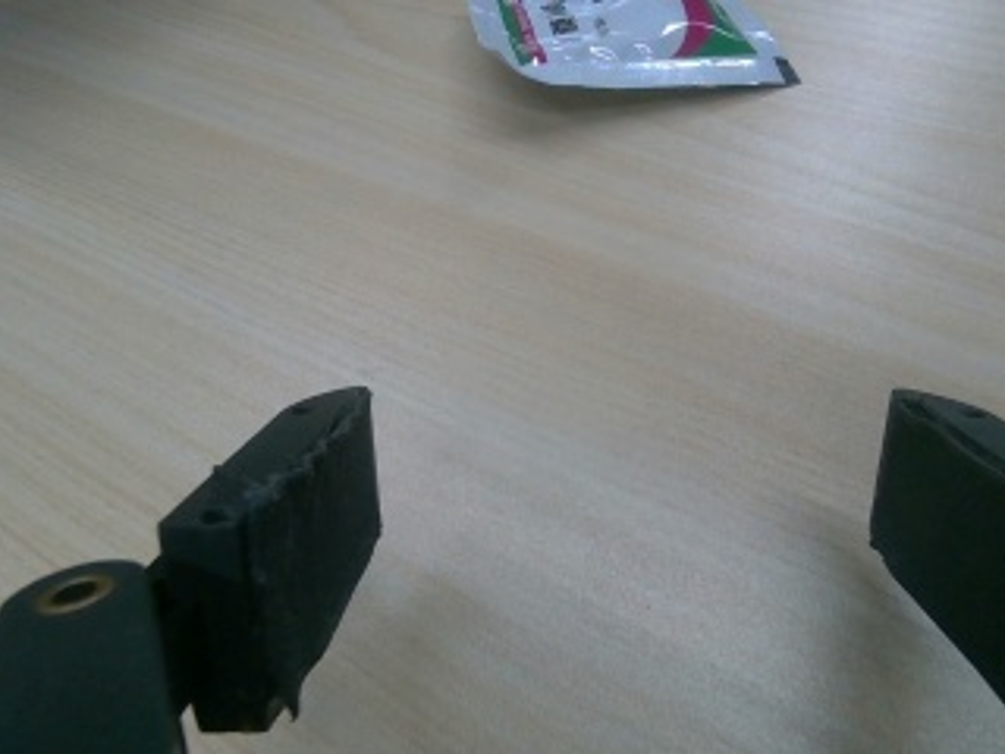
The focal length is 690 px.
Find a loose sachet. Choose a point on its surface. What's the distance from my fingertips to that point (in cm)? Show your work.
Where the fingertips would meet: at (615, 416), depth ≈ 11.2 cm
Loose sachet: at (620, 36), depth ≈ 18.1 cm
Forward = object depth - fingertip depth = 18.1 - 11.2 = 6.9 cm
Right of the fingertips ≈ 0.7 cm
Down from the fingertips ≈ -9.7 cm
Total distance = sqrt(forward^2 + right^2 + down^2) = sqrt(6.9^2 + 0.7^2 + (-9.7)^2) = 11.9 cm
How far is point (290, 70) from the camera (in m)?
0.203
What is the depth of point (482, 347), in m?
0.140
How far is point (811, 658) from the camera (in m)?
0.103
